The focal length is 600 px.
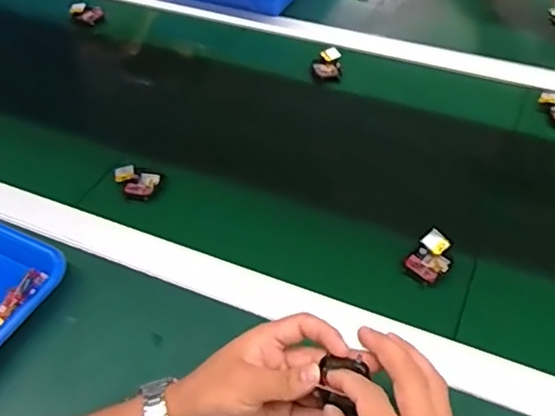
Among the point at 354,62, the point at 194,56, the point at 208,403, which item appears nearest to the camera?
the point at 208,403

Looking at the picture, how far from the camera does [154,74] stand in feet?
4.671

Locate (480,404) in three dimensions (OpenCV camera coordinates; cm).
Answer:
(15.7, 15.1, 46.1)

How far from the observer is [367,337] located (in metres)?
0.410

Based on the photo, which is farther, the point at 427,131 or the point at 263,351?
the point at 427,131

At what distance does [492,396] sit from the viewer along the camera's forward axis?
0.468m

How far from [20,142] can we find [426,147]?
1.804 feet

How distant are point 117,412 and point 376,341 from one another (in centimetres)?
18.6

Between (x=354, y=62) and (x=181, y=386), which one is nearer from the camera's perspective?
(x=181, y=386)

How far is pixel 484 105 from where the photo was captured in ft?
2.373

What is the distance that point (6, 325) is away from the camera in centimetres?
51.5

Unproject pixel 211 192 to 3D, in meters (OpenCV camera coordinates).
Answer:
(-0.070, -0.017, 0.640)

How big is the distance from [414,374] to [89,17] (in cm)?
72.7

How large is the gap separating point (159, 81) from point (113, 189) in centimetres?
84.8

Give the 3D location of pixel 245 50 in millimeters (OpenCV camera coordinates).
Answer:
(-47, -234, 877)

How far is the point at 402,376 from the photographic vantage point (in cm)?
38.2

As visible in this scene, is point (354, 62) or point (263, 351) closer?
point (263, 351)

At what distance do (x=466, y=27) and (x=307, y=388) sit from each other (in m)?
0.657

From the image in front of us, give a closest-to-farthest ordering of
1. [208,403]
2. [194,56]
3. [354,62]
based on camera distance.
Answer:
[208,403], [354,62], [194,56]

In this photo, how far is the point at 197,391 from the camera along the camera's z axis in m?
0.415

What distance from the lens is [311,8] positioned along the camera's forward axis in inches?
36.86

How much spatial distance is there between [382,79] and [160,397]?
0.503m

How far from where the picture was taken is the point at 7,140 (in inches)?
30.94
